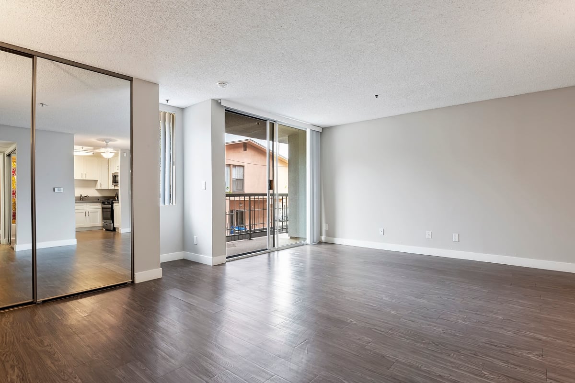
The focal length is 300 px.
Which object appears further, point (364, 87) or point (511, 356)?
point (364, 87)

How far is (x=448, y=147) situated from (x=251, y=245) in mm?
3856

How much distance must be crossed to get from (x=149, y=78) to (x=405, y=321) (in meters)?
3.67

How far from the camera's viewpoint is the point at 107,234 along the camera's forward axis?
3350 mm

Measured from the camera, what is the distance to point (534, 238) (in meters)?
4.20

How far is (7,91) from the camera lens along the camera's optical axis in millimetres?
2789

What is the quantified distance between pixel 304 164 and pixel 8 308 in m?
4.85

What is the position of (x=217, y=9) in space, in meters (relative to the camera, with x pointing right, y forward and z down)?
(-0.51, 2.21, -1.33)

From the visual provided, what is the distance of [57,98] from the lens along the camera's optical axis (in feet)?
10.1

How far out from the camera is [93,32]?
2492mm

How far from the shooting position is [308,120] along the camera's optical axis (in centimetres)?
584

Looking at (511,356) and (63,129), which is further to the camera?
(63,129)

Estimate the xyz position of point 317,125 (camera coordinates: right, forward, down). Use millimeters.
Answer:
(628, 6258, -1369)

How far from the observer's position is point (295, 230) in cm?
627

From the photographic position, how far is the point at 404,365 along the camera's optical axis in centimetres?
183

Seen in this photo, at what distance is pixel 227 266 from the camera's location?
430cm

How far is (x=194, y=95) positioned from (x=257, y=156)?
158 cm

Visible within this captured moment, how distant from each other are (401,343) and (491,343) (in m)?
0.62

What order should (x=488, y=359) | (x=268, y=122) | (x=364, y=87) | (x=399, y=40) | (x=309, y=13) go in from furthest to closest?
(x=268, y=122), (x=364, y=87), (x=399, y=40), (x=309, y=13), (x=488, y=359)

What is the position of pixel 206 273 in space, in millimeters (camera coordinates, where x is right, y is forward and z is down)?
(-1064, 3975, 1071)

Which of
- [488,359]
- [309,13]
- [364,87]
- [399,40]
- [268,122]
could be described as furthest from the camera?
[268,122]

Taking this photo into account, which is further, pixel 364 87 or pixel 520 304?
pixel 364 87

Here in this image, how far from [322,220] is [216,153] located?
3.00m
